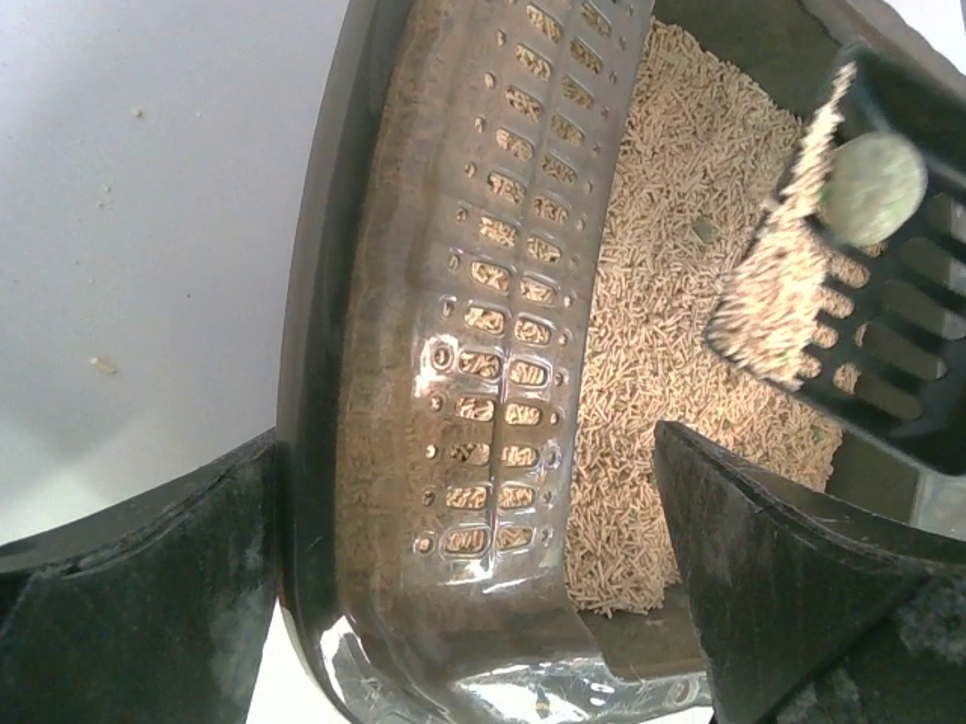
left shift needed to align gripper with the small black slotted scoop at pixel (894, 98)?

nope

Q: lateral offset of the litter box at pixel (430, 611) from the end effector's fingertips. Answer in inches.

left 0.4in

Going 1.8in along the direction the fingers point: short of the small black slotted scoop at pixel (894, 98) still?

yep

